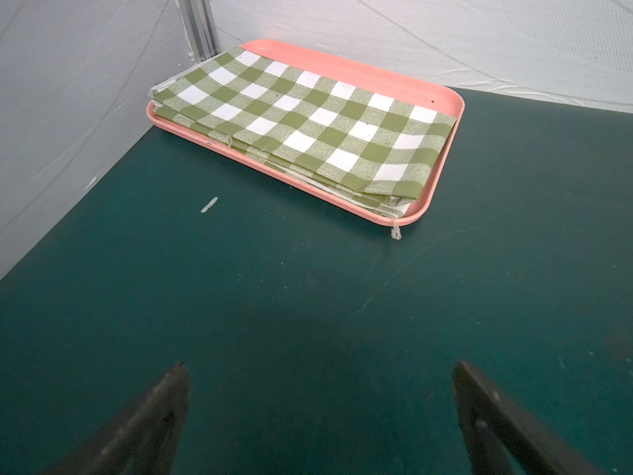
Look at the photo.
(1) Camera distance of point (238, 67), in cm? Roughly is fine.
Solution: 31 centimeters
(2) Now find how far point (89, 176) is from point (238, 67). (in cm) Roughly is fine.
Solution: 20 centimeters
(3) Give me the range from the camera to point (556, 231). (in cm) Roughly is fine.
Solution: 21 centimeters
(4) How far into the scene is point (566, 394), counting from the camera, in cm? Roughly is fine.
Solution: 14 centimeters
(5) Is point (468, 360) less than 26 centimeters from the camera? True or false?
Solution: true
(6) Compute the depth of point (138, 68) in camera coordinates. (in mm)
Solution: 327 millimeters
